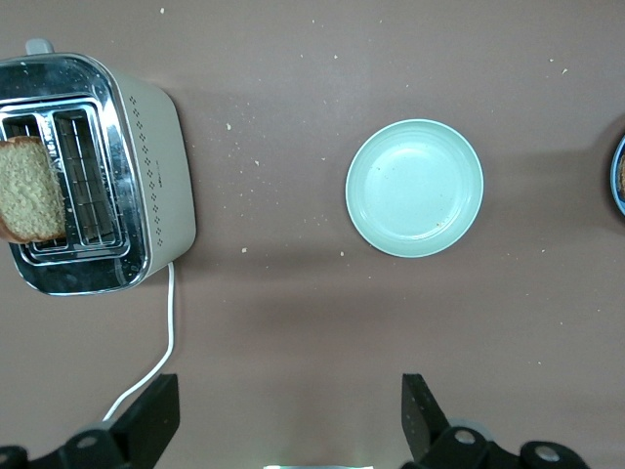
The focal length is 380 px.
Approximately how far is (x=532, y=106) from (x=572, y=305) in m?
0.319

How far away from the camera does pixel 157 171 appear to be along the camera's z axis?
0.442 metres

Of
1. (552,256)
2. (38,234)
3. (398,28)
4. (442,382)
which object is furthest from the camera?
(442,382)

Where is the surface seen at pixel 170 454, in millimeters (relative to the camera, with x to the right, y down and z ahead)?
(-258, 384, 666)

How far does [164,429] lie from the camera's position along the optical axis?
0.137m

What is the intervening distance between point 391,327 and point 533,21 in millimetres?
489

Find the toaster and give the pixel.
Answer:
(94, 176)

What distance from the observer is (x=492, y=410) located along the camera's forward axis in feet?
2.107

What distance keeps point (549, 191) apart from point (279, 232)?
41.2 centimetres

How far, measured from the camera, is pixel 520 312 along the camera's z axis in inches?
23.83

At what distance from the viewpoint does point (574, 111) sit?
542 mm

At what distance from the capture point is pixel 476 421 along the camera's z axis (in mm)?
647

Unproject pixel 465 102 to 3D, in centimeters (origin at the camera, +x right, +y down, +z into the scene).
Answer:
(21.5, -19.6, 54.1)

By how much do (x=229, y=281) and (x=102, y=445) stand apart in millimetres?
503

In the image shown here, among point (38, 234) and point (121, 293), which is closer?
point (38, 234)

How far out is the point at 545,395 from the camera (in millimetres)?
635

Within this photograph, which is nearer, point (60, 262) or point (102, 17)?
point (60, 262)

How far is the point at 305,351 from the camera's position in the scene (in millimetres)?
622
